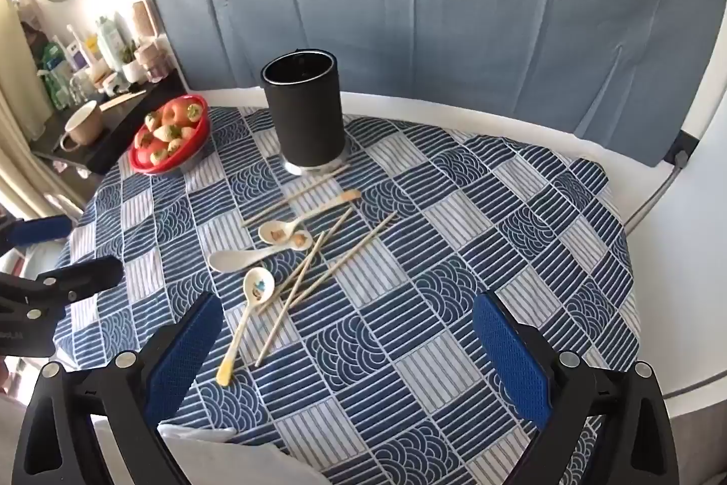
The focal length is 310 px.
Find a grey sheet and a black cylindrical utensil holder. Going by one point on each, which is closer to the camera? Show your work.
Grey sheet: pixel (561, 1), depth: about 29.9 cm
Black cylindrical utensil holder: pixel (300, 82), depth: about 36.3 cm
Comparison: 29.9 < 36.3
Answer: grey sheet
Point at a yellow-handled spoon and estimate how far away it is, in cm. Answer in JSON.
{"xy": [259, 282], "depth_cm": 37.1}
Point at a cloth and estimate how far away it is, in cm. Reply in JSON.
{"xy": [376, 383], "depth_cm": 29.2}
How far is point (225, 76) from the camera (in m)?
0.648
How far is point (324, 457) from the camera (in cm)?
24.4
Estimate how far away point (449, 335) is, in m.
0.315
